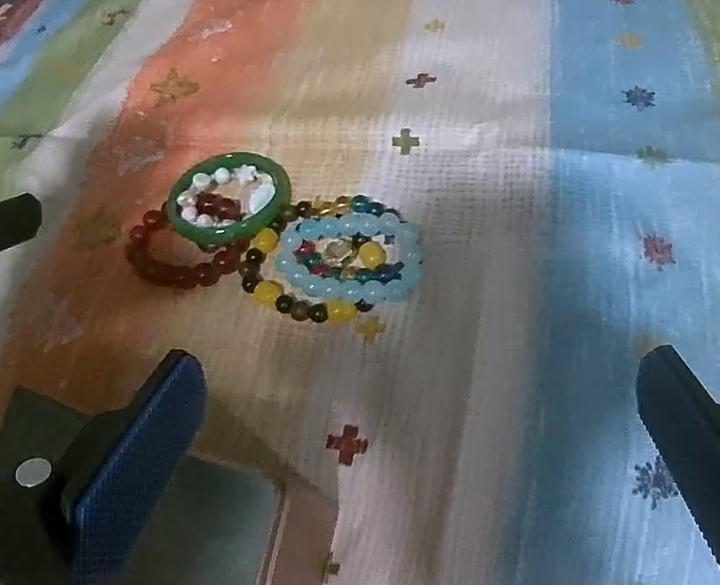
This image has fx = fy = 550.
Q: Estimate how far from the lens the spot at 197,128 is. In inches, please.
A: 13.8 inches, roughly.
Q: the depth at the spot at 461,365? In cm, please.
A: Depth: 24.5 centimeters.
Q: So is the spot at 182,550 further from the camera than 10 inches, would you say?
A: no
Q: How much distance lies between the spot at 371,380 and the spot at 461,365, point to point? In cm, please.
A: It's about 4.2 centimeters.
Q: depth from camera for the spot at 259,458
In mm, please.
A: Maybe 247 millimeters.
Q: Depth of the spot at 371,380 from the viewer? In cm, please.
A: I'd say 25.3 centimeters.
